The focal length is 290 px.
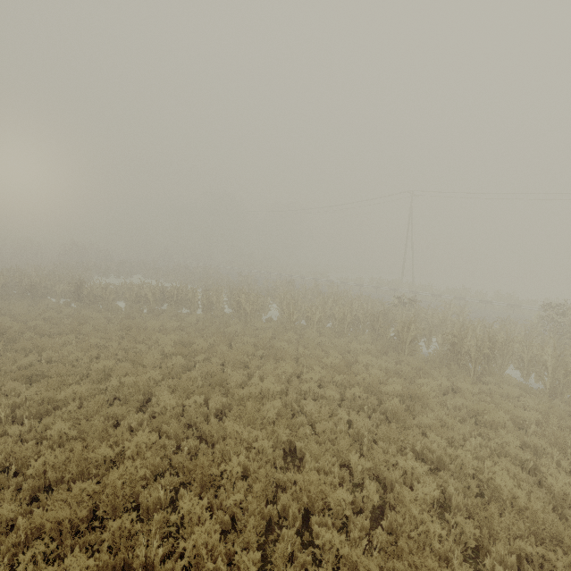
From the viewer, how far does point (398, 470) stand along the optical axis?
18.2 ft

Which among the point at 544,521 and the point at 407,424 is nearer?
the point at 544,521

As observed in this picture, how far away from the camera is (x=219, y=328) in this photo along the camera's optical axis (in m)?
15.2

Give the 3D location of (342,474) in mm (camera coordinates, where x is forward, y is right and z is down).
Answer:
(5671, 1134, 3748)

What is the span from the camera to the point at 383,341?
13.1 metres

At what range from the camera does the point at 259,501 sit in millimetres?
4935

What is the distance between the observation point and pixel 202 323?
15.4m

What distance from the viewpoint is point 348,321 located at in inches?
590

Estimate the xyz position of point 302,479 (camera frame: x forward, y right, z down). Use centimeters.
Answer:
(501, 30, 340)

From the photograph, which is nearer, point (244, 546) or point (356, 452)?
point (244, 546)

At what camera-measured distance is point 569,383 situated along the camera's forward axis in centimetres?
977

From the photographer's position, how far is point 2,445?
18.7ft

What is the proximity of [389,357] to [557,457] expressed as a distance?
5.93m

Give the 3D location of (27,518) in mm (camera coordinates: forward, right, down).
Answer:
(4178, -3768, 3409)

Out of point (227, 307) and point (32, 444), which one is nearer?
point (32, 444)

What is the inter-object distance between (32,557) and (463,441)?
8.15m

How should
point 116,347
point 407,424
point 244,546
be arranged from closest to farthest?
point 244,546, point 407,424, point 116,347

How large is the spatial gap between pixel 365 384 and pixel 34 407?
8868 mm

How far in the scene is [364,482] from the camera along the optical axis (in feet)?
18.7

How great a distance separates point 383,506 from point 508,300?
94.2 ft

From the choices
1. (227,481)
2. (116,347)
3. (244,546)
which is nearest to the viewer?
(244,546)

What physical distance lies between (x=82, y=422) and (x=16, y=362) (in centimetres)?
555

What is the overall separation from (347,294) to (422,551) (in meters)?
18.2
